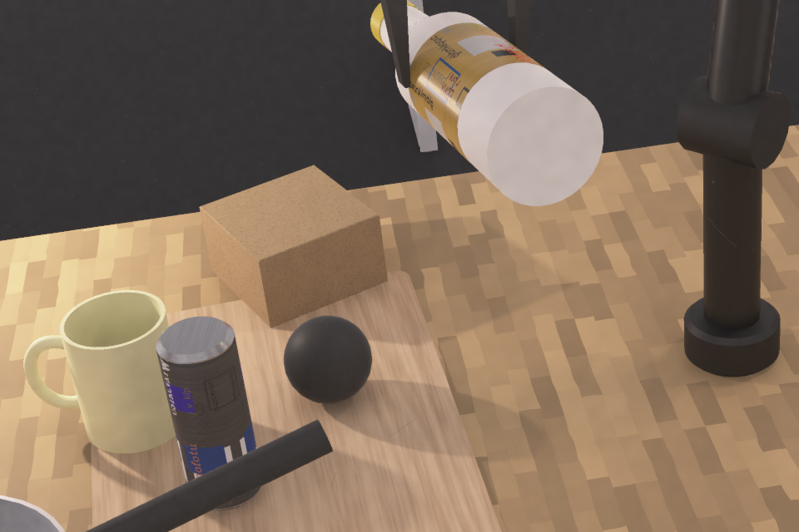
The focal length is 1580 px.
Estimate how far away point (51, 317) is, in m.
1.348
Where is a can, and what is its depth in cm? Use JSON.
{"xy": [206, 396], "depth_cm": 104.6}
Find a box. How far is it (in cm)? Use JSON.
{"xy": [294, 244], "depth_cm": 127.4}
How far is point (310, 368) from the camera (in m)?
1.157
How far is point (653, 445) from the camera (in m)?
1.117
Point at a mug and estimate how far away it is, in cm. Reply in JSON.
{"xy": [111, 373], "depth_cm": 113.2}
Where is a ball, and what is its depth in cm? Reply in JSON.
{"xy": [327, 359], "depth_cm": 115.4}
